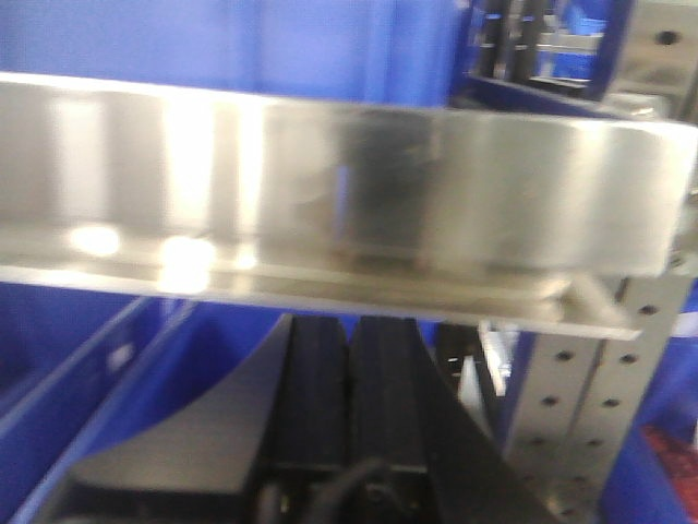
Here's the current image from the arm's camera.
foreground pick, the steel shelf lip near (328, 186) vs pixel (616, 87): The steel shelf lip near (328, 186).
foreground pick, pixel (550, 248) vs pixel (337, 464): Pixel (337, 464).
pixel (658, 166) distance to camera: 24.1 centimeters.
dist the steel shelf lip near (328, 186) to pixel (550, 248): 10.6 centimeters.
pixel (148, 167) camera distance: 24.4 centimeters.
